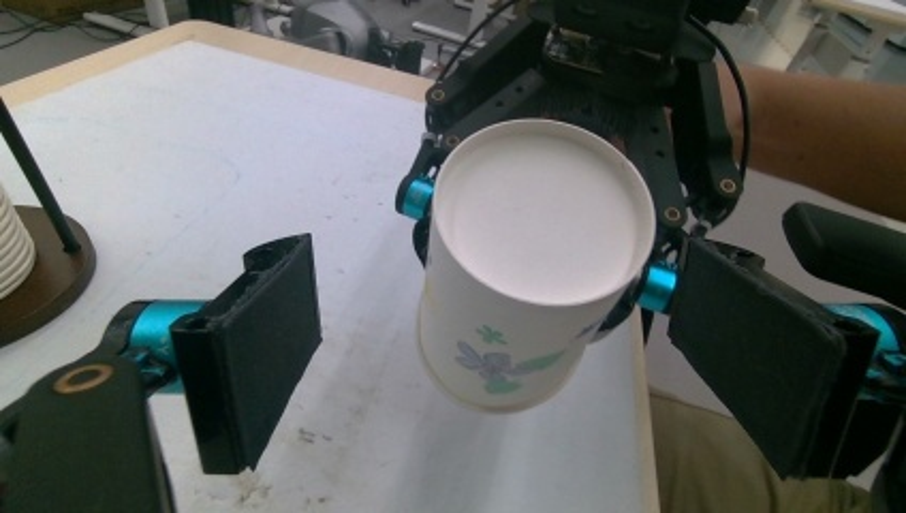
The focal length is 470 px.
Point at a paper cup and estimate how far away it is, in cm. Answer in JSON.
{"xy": [535, 257], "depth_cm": 10.9}
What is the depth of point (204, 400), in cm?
6.9
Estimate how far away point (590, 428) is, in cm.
24.9
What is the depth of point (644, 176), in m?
0.165
